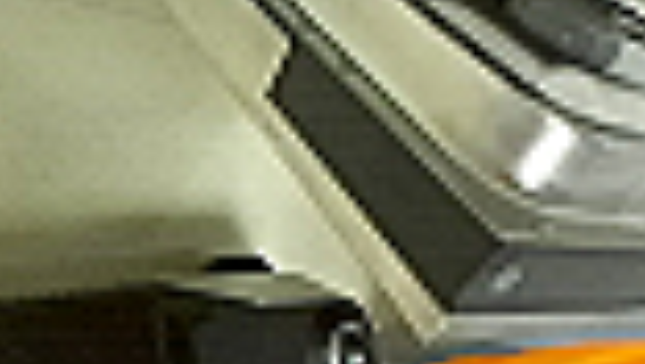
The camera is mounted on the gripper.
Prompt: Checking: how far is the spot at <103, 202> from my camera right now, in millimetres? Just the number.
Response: 888

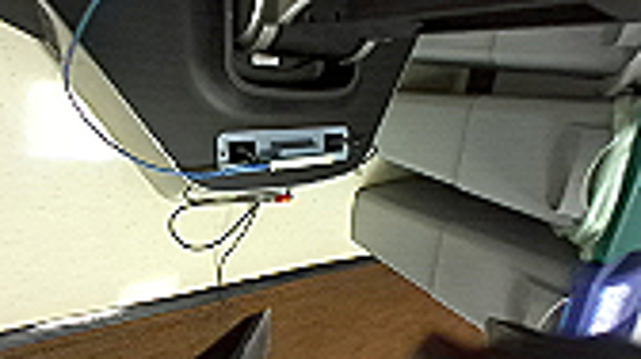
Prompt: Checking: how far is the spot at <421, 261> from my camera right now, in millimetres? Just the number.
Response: 945

